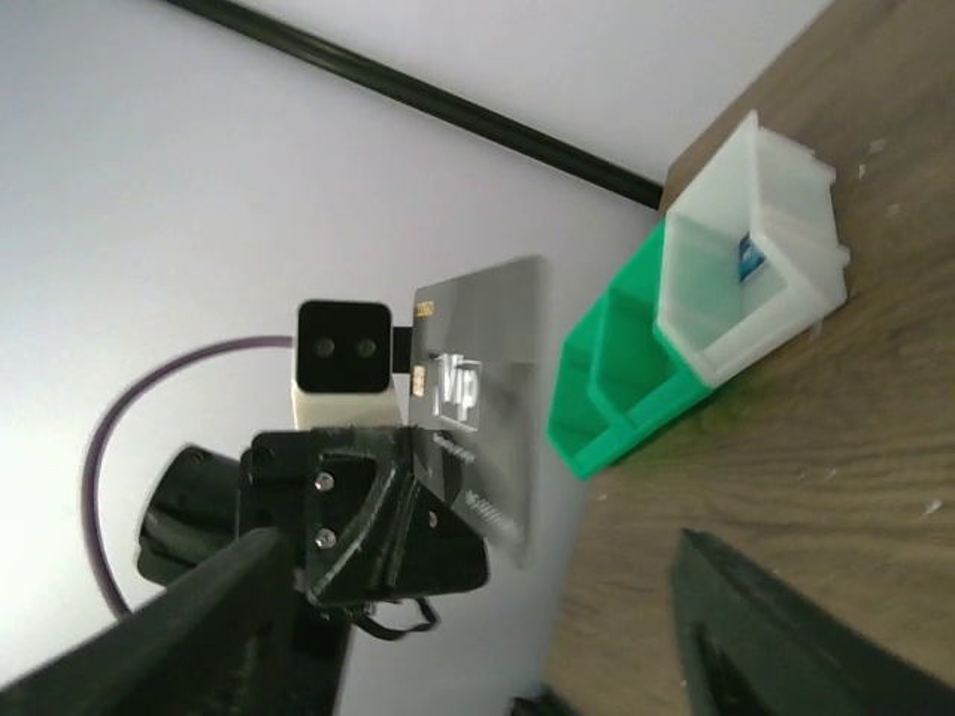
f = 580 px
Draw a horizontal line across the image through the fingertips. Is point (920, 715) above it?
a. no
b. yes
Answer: a. no
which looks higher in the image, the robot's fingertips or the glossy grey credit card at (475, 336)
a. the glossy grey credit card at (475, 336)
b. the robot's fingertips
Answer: a. the glossy grey credit card at (475, 336)
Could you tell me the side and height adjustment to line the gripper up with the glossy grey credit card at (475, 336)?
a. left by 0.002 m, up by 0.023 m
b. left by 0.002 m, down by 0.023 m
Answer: a. left by 0.002 m, up by 0.023 m
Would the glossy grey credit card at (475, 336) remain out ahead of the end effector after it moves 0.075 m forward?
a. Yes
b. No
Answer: b. No
